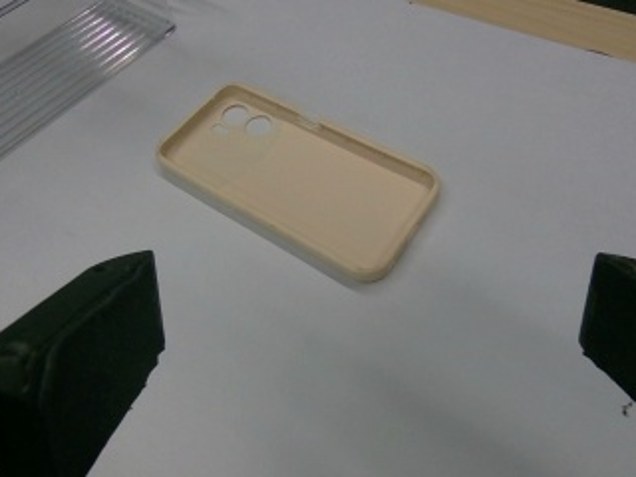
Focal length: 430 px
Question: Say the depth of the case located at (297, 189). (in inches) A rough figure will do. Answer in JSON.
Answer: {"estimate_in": 10}

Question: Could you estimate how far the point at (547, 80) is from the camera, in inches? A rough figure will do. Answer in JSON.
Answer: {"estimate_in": 11}

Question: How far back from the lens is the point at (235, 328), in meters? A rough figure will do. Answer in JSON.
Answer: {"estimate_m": 0.22}

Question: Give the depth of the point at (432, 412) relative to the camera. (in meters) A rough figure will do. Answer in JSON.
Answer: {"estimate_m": 0.19}

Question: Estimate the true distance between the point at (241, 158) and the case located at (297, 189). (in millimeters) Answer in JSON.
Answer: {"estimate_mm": 46}

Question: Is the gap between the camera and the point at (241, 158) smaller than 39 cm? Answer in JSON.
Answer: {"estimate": true}

